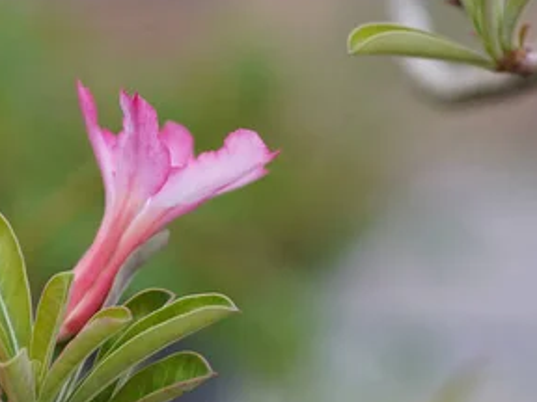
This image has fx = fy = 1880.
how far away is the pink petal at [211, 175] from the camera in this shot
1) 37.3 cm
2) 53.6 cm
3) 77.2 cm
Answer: 1
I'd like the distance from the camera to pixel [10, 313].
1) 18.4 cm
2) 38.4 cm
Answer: 2
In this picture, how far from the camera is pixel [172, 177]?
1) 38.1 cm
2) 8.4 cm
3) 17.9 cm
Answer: 1
